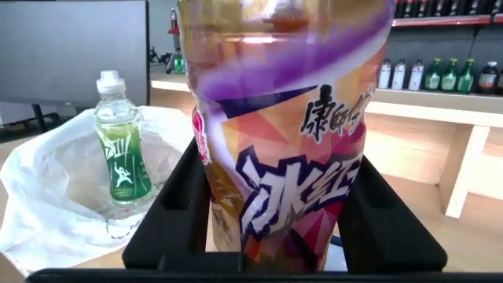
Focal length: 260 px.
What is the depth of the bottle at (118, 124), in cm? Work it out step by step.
Physical span ≈ 23.9 cm
Edge pixels: (109, 70), (132, 206)
Apparent span = sqrt((132 - 109)^2 + (206 - 70)^2) = 138 px
Depth = focal length * physical span / apparent span = 260 * 23.9 / 138 = 45.0 cm
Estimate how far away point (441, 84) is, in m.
1.57
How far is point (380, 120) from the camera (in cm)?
54.4
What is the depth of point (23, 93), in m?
0.80
